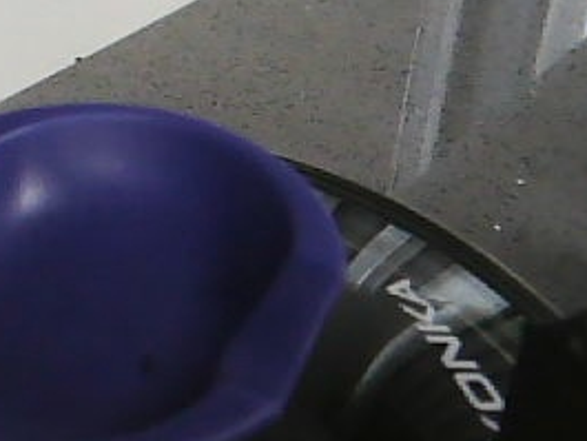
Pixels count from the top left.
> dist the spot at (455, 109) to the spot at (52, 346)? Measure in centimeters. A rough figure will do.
42
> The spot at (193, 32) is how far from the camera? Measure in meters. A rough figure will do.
0.55
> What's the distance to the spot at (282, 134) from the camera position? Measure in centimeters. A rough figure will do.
49
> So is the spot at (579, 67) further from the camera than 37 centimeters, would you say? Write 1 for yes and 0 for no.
1
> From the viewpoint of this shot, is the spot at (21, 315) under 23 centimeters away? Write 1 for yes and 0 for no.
1
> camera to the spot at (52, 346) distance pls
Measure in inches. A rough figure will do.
5
